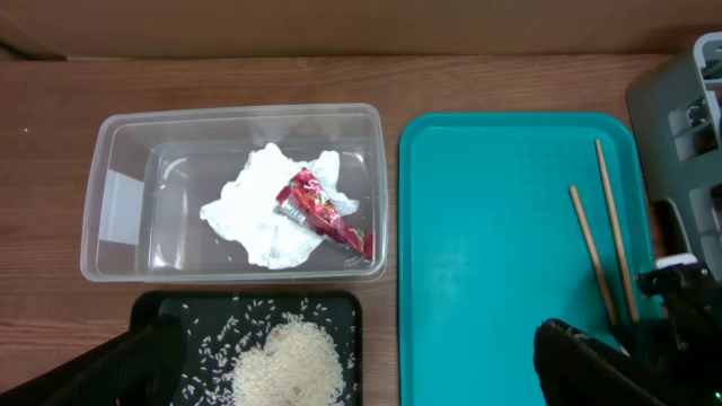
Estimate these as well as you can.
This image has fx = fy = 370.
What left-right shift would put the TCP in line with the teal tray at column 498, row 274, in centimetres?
right 16.8
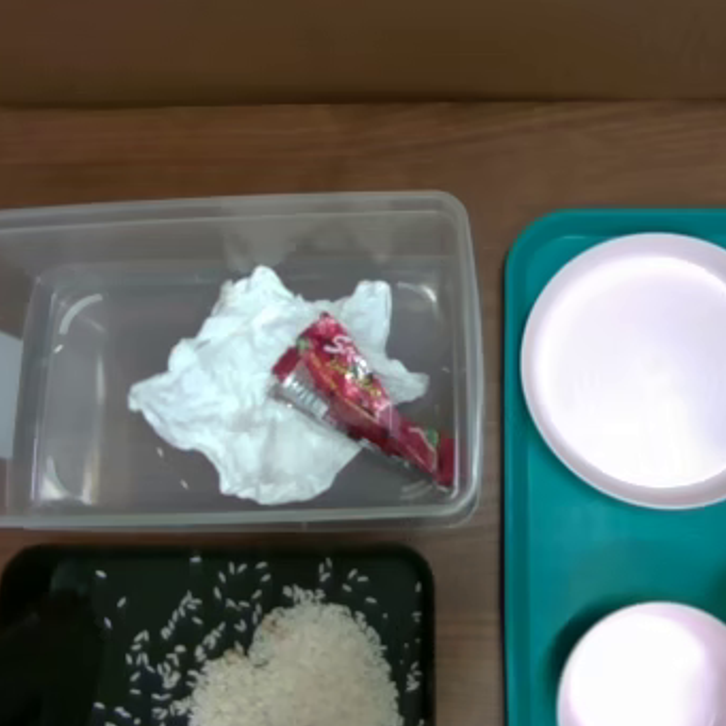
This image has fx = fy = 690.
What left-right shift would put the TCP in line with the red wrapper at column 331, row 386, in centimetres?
left 6.4
